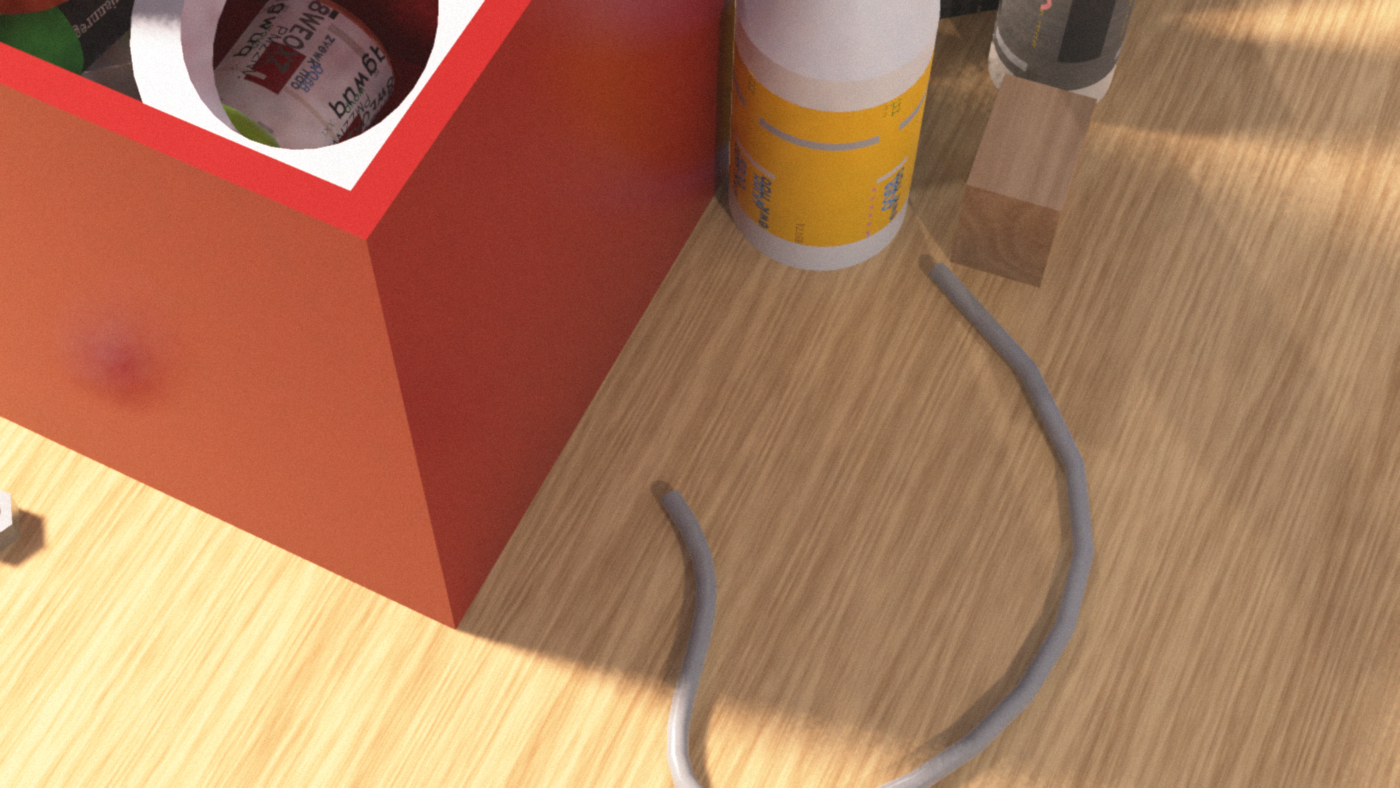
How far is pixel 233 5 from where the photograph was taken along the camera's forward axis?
775 millimetres

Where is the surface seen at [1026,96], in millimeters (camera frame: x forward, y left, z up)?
(703, -111, 102)

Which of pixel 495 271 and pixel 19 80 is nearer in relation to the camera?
pixel 19 80

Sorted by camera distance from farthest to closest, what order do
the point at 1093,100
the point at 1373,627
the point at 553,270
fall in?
the point at 1093,100, the point at 1373,627, the point at 553,270

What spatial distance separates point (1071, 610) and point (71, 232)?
32.3cm

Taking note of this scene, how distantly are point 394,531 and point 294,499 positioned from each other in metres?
0.038

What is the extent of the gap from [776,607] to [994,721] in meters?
0.078

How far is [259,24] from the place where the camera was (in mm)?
708

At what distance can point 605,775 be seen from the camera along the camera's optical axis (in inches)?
24.78

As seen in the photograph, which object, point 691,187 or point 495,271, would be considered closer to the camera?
point 495,271

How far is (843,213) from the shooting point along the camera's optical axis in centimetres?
69.2

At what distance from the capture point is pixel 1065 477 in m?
0.682

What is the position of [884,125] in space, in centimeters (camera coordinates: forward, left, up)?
(65.6, -5.9, 8.6)

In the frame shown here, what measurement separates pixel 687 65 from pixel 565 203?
0.272 feet

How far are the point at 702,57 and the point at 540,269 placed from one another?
10.8 centimetres

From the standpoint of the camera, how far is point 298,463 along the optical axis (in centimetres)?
59.6

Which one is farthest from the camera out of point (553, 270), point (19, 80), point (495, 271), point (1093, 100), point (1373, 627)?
point (1093, 100)

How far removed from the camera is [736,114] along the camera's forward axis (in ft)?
2.239

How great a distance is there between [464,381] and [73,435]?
0.176 m

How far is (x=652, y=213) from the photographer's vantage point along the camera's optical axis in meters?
0.672

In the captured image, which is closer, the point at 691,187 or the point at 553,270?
the point at 553,270

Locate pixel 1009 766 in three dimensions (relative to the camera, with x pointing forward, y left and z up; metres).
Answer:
(0.632, -0.095, -0.114)

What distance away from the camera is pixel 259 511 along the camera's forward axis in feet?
2.121
